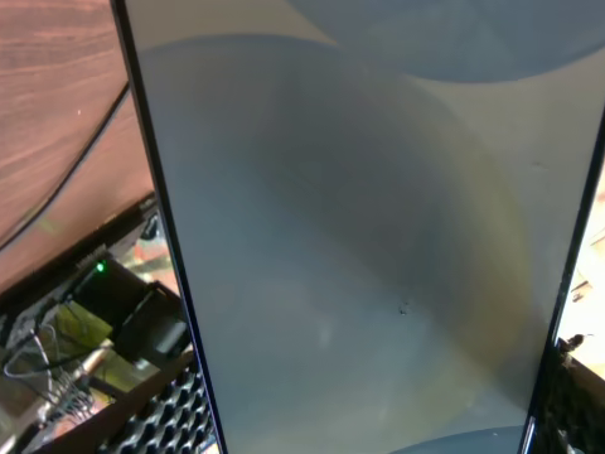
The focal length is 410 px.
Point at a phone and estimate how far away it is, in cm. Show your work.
Pixel: (369, 227)
Edges: (167, 226), (584, 226)
Size in the image = 584 - 167 = 417 px
Actual size ≈ 7.4 cm
Depth = focal length * actual size / size in the image = 410 * 7.4 / 417 = 7.3 cm
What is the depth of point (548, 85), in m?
0.06
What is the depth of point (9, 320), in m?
0.39
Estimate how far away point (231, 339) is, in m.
0.08
